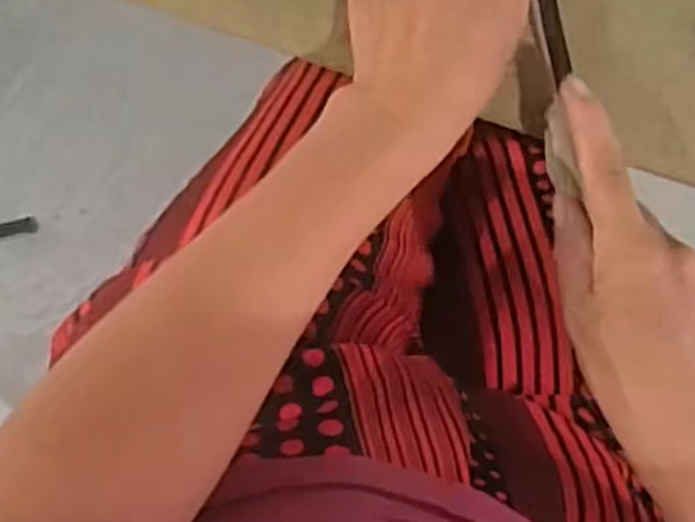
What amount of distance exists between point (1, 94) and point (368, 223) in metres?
0.71

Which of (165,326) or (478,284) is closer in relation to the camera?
(165,326)

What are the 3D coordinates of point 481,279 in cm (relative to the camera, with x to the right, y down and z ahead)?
(7.7, 1.0, 48.0)

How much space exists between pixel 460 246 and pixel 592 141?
0.553ft

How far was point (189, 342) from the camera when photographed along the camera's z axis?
0.29 m

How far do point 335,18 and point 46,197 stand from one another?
64.7cm

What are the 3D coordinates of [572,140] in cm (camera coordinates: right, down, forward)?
(9.5, -5.1, 34.7)

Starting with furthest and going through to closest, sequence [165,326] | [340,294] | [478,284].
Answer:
1. [478,284]
2. [340,294]
3. [165,326]

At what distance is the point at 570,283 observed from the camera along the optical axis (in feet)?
1.17

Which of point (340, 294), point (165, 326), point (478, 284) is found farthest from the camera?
point (478, 284)

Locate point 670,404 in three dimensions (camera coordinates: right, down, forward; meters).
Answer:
(0.129, 0.057, 0.330)

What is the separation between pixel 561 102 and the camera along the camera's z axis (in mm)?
348

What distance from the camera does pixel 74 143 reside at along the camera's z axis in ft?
3.05

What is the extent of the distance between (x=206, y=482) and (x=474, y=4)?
0.667 feet

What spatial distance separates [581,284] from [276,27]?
17.1 cm

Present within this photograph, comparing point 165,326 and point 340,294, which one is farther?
point 340,294

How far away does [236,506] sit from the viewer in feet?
1.05

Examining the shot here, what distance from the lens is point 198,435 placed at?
294 mm

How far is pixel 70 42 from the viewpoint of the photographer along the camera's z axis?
91.2 cm

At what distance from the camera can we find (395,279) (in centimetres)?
44.7

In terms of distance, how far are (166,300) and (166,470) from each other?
55 mm

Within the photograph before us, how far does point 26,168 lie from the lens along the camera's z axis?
0.93 m
